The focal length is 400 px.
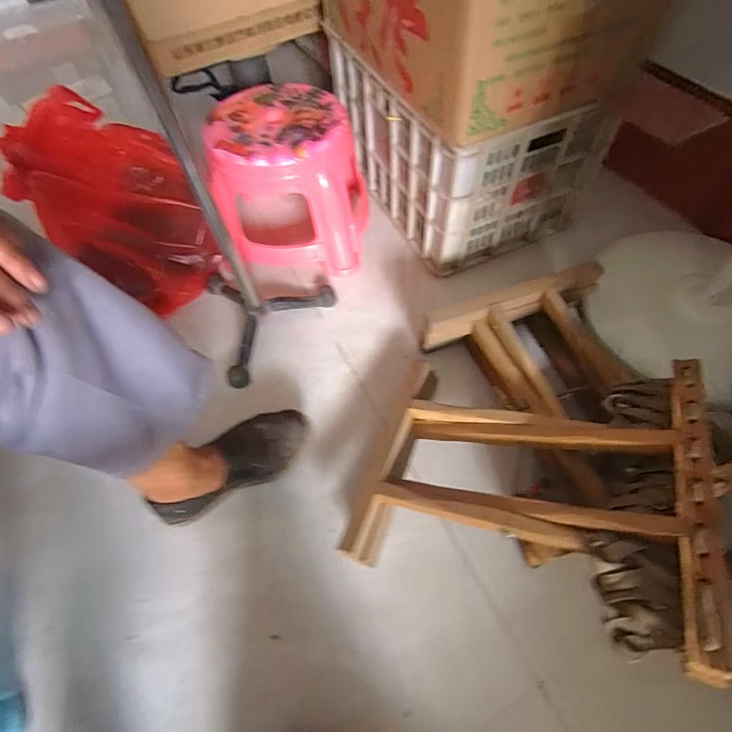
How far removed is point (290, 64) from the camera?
47.76 inches

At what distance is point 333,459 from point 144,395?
0.316 metres

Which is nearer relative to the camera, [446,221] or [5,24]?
[446,221]

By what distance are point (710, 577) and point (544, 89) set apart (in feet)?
1.978

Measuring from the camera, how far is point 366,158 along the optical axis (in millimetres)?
923

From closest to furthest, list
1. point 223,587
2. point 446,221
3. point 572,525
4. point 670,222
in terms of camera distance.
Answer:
point 572,525
point 223,587
point 446,221
point 670,222

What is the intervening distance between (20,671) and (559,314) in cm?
90.5

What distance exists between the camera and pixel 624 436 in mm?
458

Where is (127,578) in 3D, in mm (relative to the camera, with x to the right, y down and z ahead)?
(-335, 299, 567)

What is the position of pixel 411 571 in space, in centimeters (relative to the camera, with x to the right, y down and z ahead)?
(6.2, 28.3, 55.6)

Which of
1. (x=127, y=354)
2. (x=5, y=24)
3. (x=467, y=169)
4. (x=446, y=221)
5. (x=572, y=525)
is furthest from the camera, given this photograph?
(x=5, y=24)

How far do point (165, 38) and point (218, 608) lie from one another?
1013 millimetres

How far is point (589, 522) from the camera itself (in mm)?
420

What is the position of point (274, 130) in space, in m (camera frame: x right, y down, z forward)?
(-0.158, -0.406, 0.696)

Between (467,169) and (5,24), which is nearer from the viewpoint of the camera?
(467,169)

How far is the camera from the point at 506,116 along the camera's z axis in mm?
563

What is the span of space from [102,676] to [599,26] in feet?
3.405

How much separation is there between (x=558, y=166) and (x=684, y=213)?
285mm

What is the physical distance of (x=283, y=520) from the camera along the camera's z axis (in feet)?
1.972

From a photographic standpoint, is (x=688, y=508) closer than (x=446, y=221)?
Yes

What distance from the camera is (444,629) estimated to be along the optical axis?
0.518 m

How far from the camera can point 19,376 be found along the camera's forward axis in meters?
0.303

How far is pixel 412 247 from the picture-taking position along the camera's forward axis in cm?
87.7
